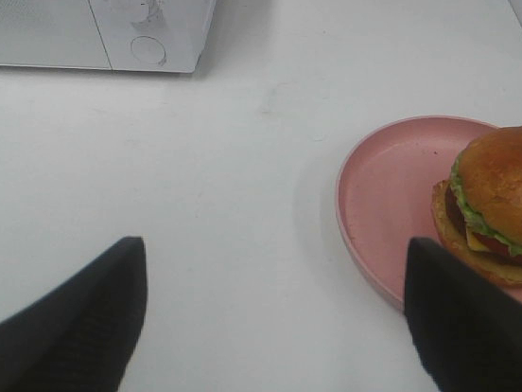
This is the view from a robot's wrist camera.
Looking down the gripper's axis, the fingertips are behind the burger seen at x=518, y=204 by 6.9 in.
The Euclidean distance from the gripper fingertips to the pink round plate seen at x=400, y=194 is 12.6 in.
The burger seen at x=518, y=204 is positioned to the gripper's right.
